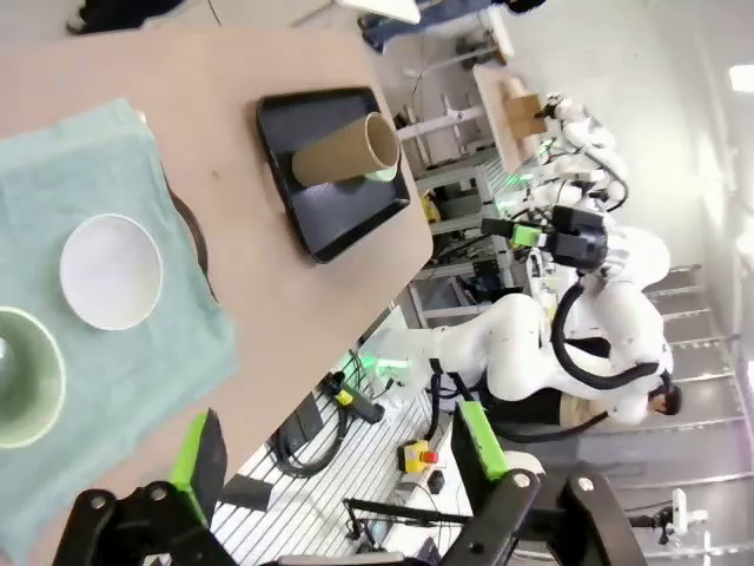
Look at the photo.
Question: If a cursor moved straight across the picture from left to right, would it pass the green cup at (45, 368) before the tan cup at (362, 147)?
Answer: Yes

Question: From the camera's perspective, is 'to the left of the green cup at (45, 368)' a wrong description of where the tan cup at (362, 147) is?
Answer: Yes

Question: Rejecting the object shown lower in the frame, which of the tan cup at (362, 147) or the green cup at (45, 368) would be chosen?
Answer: The tan cup

